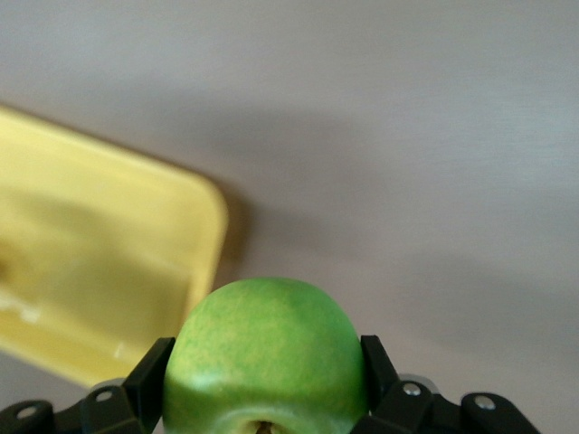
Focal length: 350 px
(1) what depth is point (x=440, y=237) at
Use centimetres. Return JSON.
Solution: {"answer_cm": 28.3}
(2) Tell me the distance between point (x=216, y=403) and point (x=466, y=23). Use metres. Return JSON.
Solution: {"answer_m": 0.274}
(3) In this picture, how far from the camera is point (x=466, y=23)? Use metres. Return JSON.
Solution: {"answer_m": 0.240}
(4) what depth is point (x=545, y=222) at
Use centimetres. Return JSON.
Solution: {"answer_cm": 26.2}
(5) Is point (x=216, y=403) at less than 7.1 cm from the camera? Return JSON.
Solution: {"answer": false}
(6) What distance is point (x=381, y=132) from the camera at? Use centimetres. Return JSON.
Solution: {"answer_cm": 27.1}
